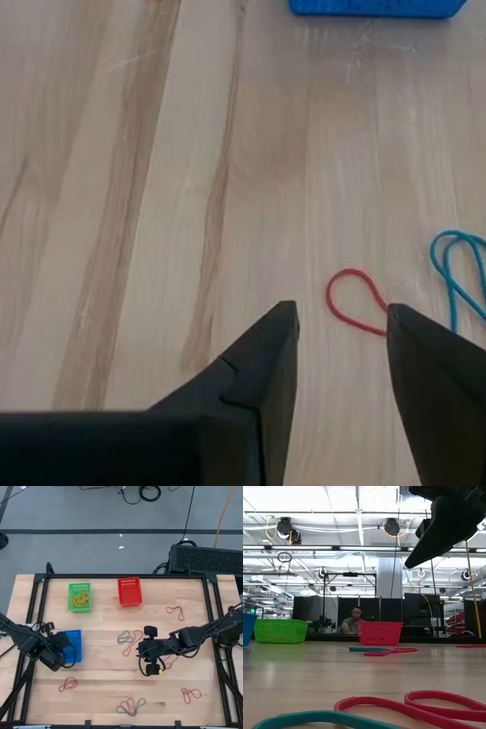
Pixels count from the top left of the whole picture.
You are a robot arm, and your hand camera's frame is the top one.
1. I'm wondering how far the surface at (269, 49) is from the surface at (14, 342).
23.7 cm
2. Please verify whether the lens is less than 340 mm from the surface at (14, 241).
yes
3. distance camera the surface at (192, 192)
26.2 cm
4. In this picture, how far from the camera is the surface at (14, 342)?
23.2 cm
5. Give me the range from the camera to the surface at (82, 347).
22.9 cm
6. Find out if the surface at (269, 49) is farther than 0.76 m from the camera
no
